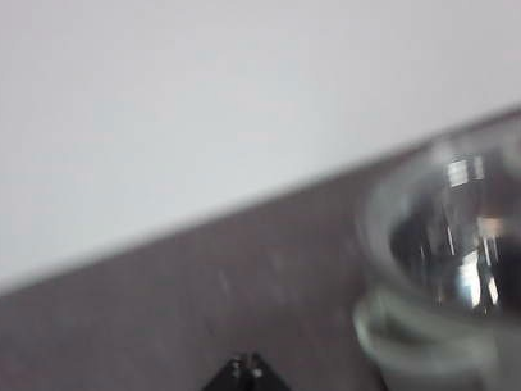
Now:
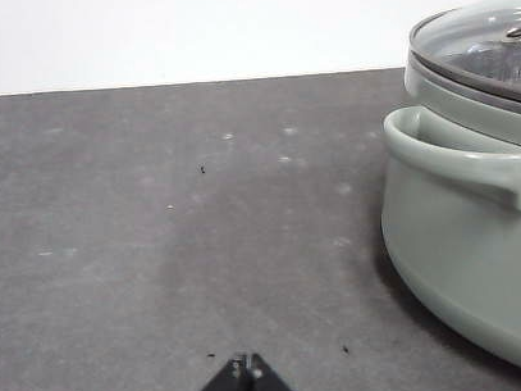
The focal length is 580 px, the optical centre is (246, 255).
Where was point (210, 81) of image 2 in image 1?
[195, 222]
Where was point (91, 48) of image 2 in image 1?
[83, 224]
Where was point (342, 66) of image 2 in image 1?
[308, 175]
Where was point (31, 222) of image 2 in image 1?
out of view
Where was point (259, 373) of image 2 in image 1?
on the gripper
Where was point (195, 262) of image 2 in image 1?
out of view
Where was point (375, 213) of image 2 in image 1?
hidden
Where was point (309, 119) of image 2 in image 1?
[292, 246]
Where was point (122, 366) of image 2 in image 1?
out of view
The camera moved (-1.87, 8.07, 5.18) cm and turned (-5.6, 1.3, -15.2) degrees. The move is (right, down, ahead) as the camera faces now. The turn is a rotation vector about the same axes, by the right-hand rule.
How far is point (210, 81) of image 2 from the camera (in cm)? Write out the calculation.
Same point in image 1: (195, 222)
Lens distortion: small
Corrected for the turn = (195, 222) rotated by (5.6, -1.3, 15.2) degrees = (199, 151)
Parallax in y = 151 − 81 = 70 px
Pixels from centre = 151 − 255 = -104 px
Depth = (focal length × move down − pixels from centre × move ahead) ÷ parallax = (580 × 8.07 − (-104) × 5.18) ÷ 70 = (4680.6 − (-538.72)) ÷ 70 = 5219.32 ÷ 70 = 74.6 cm
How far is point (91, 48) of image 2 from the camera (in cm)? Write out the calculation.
Same point in image 1: (83, 224)
Lens distortion: small
Corrected for the turn = (83, 224) rotated by (5.6, -1.3, 15.2) degrees = (88, 122)
Parallax in y = 122 − 48 = 74 px
Pixels from centre = 122 − 255 = -133 px
Depth = (focal length × move down − pixels from centre × move ahead) ÷ parallax = (580 × 8.07 − (-133) × 5.18) ÷ 74 = (4680.6 − (-688.94)) ÷ 74 = 5369.54 ÷ 74 = 72.6 cm
